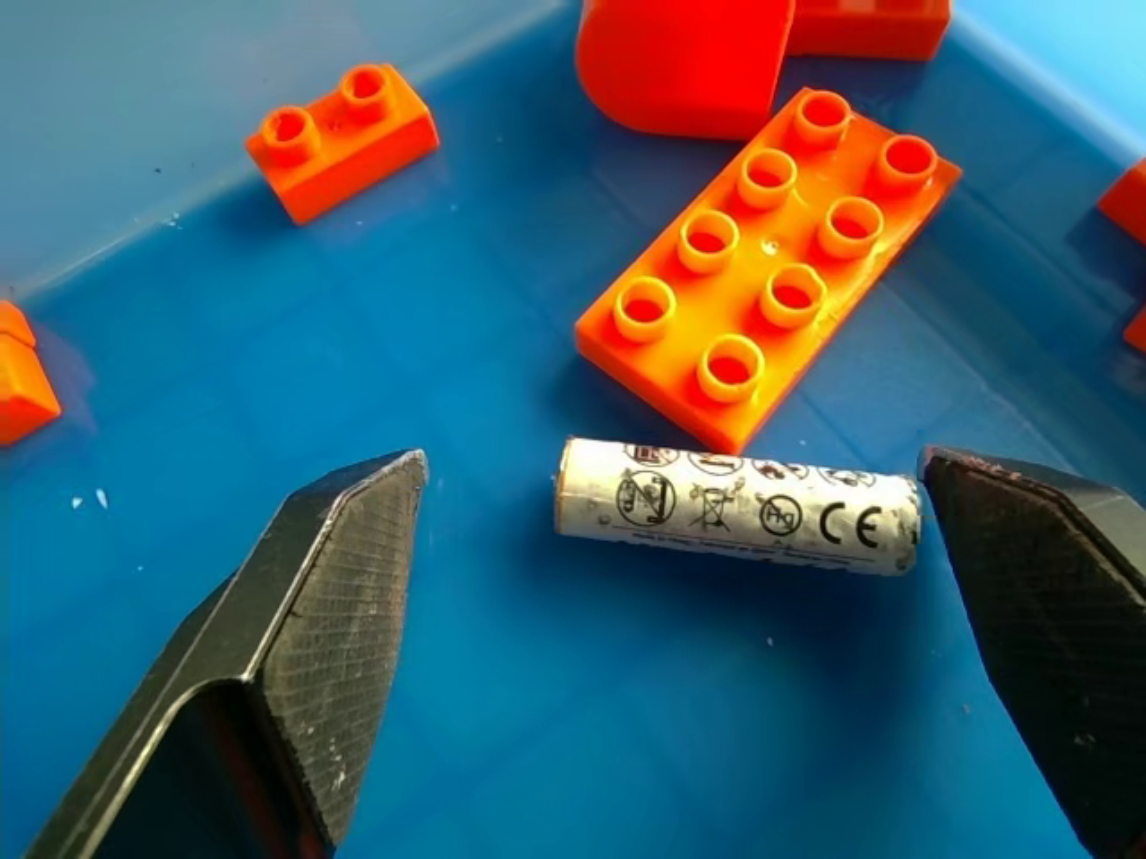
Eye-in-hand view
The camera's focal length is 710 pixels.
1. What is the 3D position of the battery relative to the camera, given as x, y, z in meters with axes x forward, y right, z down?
(0.094, 0.023, 0.010)
